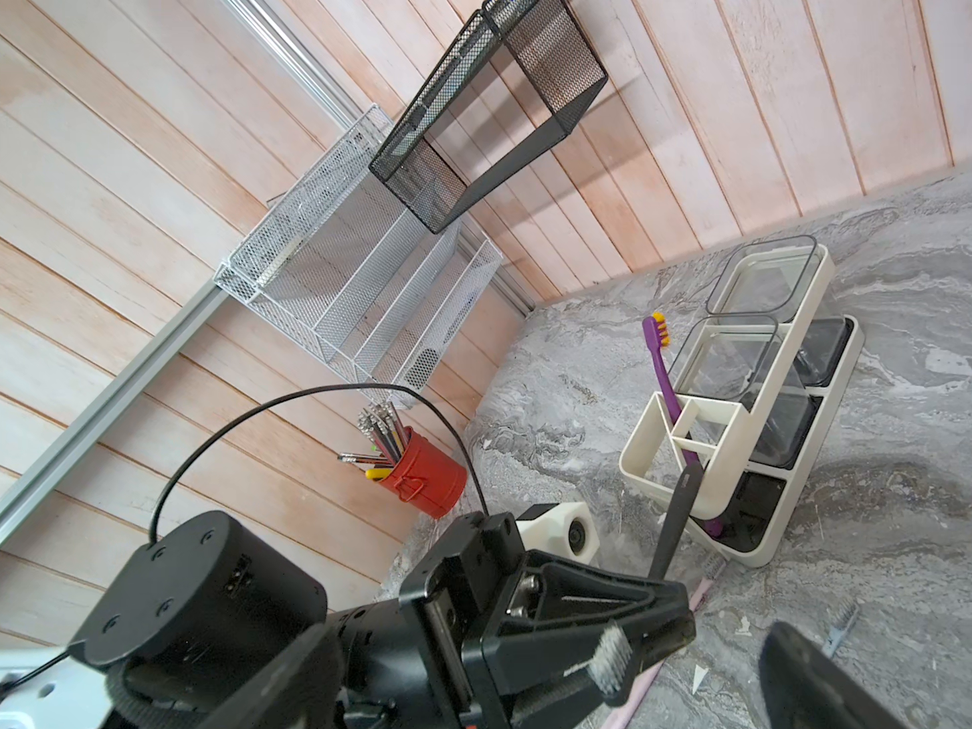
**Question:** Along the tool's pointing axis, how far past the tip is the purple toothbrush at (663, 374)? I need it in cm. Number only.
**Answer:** 26.8

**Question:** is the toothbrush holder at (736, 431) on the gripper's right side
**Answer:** yep

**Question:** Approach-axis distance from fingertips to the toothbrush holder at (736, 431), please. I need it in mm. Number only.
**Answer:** 212

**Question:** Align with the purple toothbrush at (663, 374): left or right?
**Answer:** right

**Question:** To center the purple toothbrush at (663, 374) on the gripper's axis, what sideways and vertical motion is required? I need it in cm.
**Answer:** 8.6 to the right; 5.9 down

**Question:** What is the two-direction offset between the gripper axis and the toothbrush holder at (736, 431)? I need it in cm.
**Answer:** 12.8 to the right; 7.4 down

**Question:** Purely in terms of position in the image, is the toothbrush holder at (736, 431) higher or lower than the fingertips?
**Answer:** higher

